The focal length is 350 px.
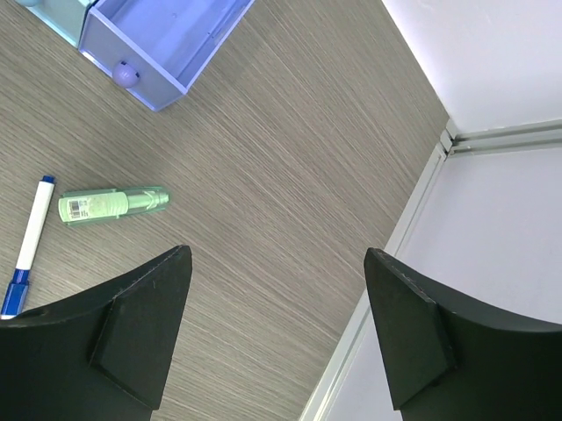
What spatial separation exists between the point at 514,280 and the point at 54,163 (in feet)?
1.73

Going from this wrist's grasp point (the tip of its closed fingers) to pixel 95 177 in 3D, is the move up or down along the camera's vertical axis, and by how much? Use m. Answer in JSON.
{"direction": "up", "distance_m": 0.045}

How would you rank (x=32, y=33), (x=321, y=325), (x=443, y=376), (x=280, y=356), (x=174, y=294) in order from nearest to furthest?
(x=443, y=376) < (x=174, y=294) < (x=32, y=33) < (x=280, y=356) < (x=321, y=325)

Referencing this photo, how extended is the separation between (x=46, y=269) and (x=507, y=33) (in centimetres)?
58.2

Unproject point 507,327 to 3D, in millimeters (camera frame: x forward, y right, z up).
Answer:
(60, 40, -21)

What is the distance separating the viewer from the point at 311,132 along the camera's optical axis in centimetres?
41.0

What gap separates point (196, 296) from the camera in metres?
0.34

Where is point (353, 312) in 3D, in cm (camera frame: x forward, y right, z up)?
(46.3, 9.6, -13.9)

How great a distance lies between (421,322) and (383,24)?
49.6cm

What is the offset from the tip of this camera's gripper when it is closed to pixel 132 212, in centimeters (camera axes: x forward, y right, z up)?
(14.0, -12.4, 1.6)

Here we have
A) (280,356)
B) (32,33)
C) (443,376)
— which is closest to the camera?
(443,376)

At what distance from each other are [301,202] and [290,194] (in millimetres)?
19

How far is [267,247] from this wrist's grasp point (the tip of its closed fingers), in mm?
233

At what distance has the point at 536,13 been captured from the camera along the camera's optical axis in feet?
1.35

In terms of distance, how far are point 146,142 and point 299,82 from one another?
0.19 metres

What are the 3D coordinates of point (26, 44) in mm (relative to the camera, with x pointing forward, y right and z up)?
(254, -191, 124)

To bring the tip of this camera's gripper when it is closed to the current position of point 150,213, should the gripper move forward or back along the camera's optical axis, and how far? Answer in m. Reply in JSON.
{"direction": "forward", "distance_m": 0.160}

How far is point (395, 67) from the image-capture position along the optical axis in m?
0.49

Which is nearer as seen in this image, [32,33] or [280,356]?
[32,33]

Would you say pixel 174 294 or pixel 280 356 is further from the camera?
pixel 280 356

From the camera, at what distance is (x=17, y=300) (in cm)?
24.6

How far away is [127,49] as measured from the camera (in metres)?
0.23

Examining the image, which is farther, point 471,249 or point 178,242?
point 471,249

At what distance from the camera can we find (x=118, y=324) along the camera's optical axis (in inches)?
3.31

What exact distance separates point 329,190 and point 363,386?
29.0 cm

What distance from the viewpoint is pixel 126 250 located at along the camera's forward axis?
29.9cm

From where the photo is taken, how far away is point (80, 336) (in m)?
0.07
